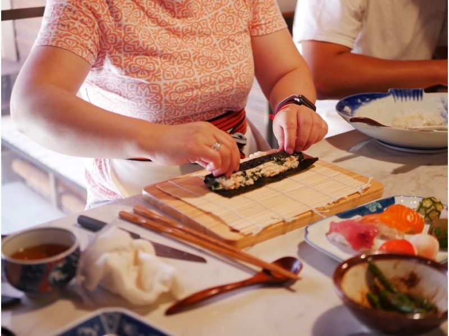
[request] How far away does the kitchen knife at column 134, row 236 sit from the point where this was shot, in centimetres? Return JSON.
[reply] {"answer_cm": 105.1}
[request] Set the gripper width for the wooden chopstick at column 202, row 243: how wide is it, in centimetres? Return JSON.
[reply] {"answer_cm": 0.9}
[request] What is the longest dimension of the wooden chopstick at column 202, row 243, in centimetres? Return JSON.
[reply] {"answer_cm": 24.0}
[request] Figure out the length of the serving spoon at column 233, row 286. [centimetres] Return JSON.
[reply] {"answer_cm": 17.0}
